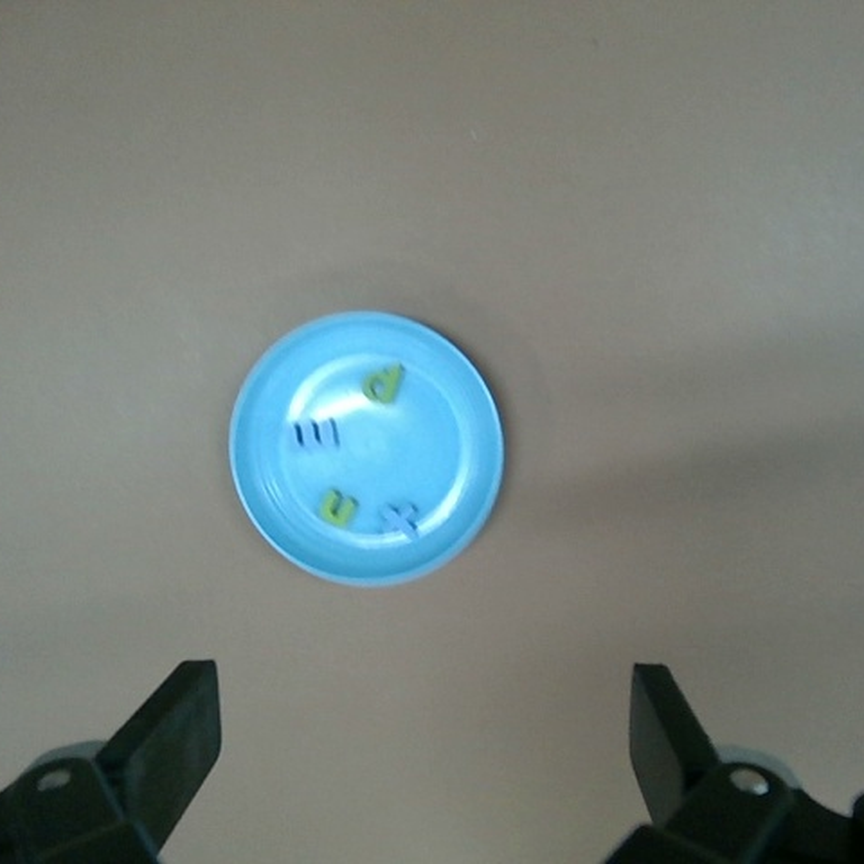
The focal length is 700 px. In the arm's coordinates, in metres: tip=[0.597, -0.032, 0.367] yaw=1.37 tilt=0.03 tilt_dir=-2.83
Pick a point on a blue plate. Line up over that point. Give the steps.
Blue plate: pixel (364, 423)
Going straight down, the gripper lands at: (462, 492)
Gap right in the picture ≈ -0.073 m
Gap up in the picture ≈ 0.053 m
Picture right, in the arm's axes = (cos(yaw), sin(yaw)) = (cos(1.37), sin(1.37)) = (0.199, 0.980)
Picture up, in the arm's axes = (-sin(yaw), cos(yaw)) = (-0.980, 0.199)
Move = gap right × picture right + gap up × picture up = -0.073 × (0.199, 0.980) + 0.053 × (-0.980, 0.199) = (-0.066, -0.061) m
Target = tip + move = (0.597, -0.032) + (-0.066, -0.061) = (0.531, -0.093) m
Distance to move = √((-0.066)² + (-0.061)²) = 0.090 m
Already lined up (within 0.02 m)? 0.090 ≥ 0.02, so no
